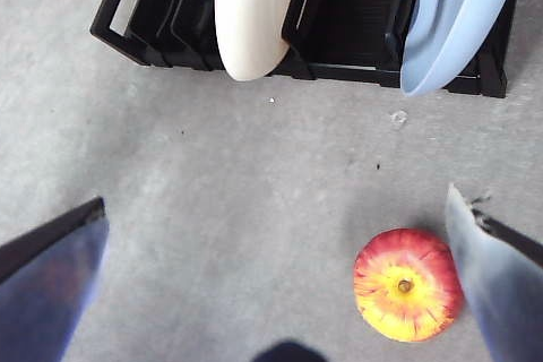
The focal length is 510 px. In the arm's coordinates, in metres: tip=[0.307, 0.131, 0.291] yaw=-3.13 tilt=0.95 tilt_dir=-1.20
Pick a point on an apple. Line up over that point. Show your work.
Apple: at (405, 286)
Where the gripper would land: (436, 315)
Offset right in the image ~ -0.017 m
Offset up in the image ~ 0.017 m
Image right, in the arm's axes = (cos(yaw), sin(yaw)) = (cos(-3.13), sin(-3.13)) = (-1.000, -0.012)
Image up, in the arm's axes = (-sin(yaw), cos(yaw)) = (0.012, -1.000)
Move = offset right * image right + offset up * image up = -0.017 * (-1.000, -0.012) + 0.017 * (0.012, -1.000) = (0.017, -0.017) m
New position = tip + move = (0.307, 0.131) + (0.017, -0.017) = (0.324, 0.114) m
Length of the move = sqrt(0.017**2 + (-0.017)**2) = 0.024 m
Already lined up (within 0.02 m)? 0.024 >= 0.02, so no
